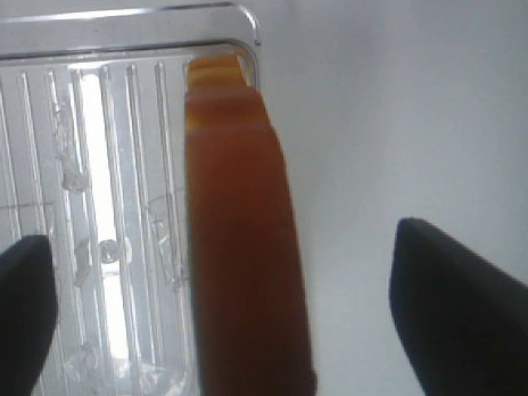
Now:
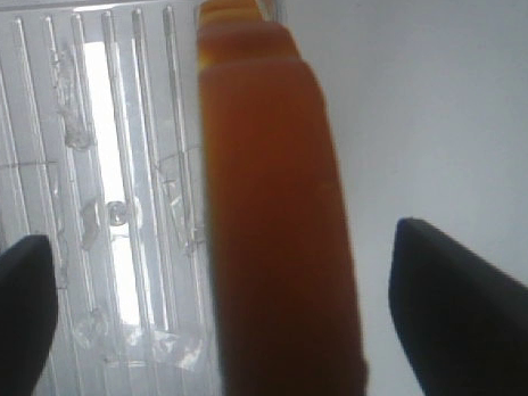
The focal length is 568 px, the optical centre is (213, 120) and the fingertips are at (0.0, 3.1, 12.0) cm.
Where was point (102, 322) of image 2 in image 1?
[93, 355]
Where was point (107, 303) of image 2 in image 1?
[97, 337]
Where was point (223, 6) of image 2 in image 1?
[209, 63]
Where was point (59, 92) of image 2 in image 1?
[58, 139]
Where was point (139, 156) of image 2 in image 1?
[130, 198]
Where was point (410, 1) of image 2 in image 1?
[376, 62]
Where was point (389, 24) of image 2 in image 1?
[357, 82]
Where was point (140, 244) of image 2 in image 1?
[129, 280]
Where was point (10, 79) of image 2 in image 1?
[14, 127]
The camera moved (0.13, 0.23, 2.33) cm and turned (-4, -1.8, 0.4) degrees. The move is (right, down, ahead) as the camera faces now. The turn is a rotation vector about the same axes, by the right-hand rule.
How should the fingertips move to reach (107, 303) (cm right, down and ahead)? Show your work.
Match in image 1: (97, 337)
Lens distortion: small, but there's too little parallax to triangulate reliably
Depth ≈ 22.5 cm
Right of the camera = (x - centre x) · depth / focal length = (107 - 213) · 22.5 / 568 = -4.2 cm
Down from the camera = (y - centre y) · depth / focal length = (303 - 120) · 22.5 / 568 = 7.2 cm
From the fingertips = (right, down, depth) - fingertips = (-4.2, 7.2, 22.5) - (0.0, 3.1, 12.0) = (-4.2, 4.1, 10.5) cm
Between the fingers? no
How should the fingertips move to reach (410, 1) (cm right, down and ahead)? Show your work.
Match in image 1: (376, 62)
Lens distortion: small, but there's too little parallax to triangulate reliably
Depth ≈ 18.7 cm
Right of the camera = (x - centre x) · depth / focal length = (410 - 213) · 18.7 / 568 = 6.5 cm
Down from the camera = (y - centre y) · depth / focal length = (1 - 120) · 18.7 / 568 = -3.9 cm
From the fingertips = (right, down, depth) - fingertips = (6.5, -3.9, 18.7) - (0.0, 3.1, 12.0) = (6.5, -7.0, 6.7) cm
Between the fingers? no
